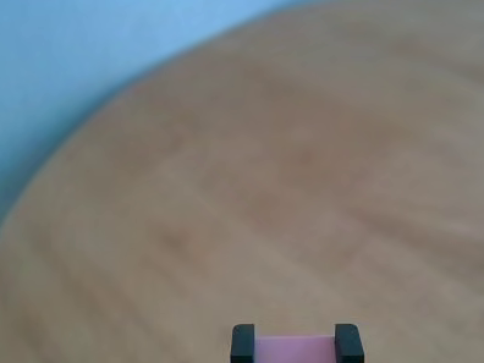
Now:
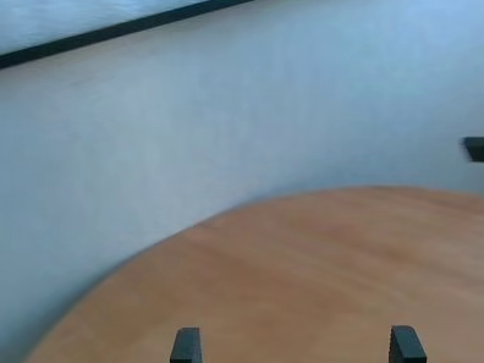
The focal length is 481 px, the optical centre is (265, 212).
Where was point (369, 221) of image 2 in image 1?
[445, 27]
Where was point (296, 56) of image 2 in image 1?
out of view
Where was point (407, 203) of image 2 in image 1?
out of view
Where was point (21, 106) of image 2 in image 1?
out of view
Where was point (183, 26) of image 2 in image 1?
out of view
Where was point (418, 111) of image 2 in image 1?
out of view
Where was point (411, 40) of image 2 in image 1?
out of view
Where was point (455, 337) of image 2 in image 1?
out of view
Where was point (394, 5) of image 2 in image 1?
out of view
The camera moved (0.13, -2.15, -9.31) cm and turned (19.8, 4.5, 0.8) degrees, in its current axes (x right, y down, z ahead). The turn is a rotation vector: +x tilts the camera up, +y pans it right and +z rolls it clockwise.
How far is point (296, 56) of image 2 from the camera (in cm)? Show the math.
Match in image 1: out of view, so can't triangulate
Depth by eye ≈ 59.2 cm
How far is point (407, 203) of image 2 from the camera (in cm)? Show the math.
Match in image 1: out of view, so can't triangulate
Depth by eye ≈ 56.2 cm
